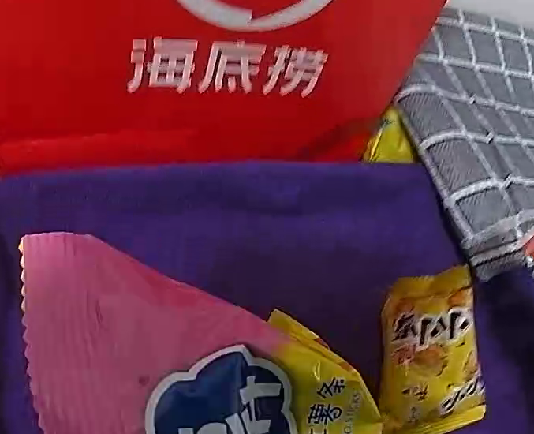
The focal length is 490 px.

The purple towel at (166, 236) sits 0.249 metres from the camera.
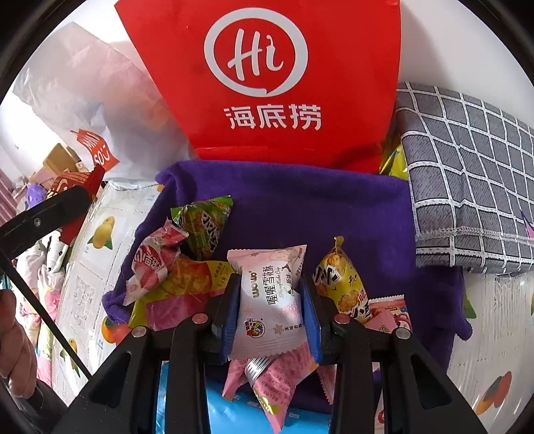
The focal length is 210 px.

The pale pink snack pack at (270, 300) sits 0.101 metres from the camera.
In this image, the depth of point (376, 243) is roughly 0.183 metres.
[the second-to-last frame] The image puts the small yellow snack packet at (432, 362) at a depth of 0.205 metres.
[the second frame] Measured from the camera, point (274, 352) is 0.092 metres away.
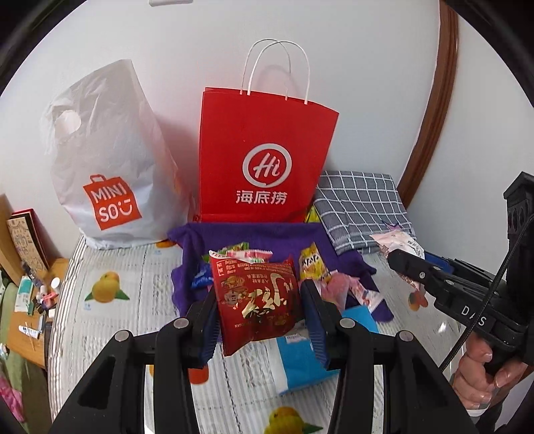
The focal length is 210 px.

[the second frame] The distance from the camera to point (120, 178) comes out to 0.264 metres.
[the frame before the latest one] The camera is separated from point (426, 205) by 0.141 metres.
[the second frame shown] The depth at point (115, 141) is 0.190 metres.
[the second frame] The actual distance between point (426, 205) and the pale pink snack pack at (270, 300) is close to 0.152 metres.
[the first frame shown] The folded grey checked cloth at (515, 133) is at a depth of 0.356 metres.
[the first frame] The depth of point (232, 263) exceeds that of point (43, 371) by 0.175 metres.
